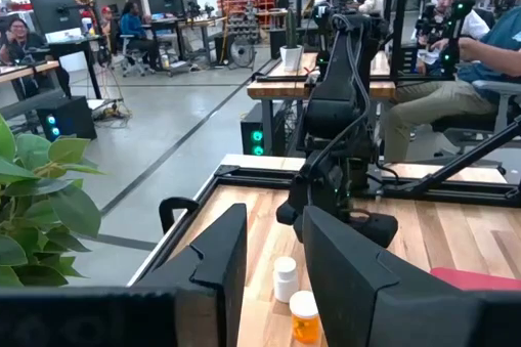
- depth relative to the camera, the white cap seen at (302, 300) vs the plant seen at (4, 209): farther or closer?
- farther
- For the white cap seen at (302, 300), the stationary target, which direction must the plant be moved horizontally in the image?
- right
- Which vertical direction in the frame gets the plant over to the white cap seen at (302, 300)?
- down
